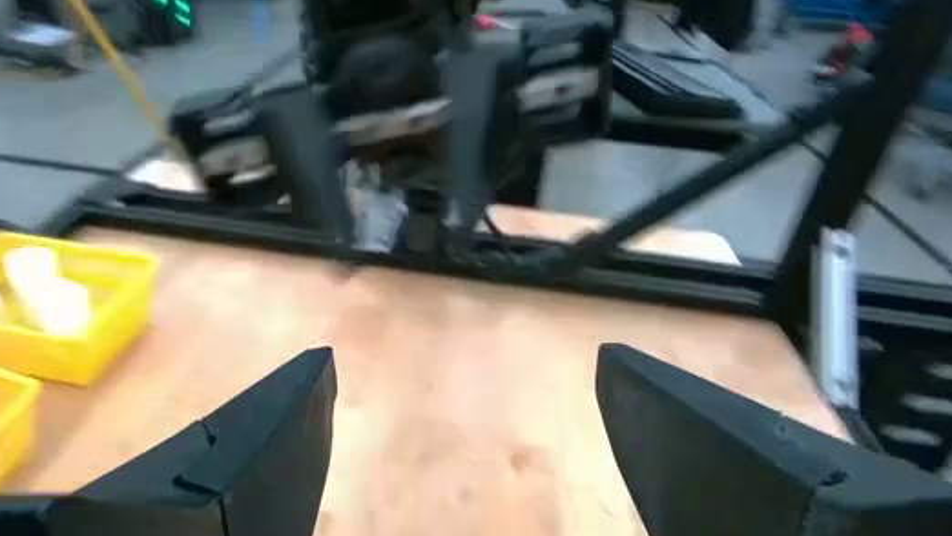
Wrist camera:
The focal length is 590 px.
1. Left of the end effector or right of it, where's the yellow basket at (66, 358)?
Left
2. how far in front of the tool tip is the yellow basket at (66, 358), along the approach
10.9 in
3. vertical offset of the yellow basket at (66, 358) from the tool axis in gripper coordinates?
Down by 6.1 in
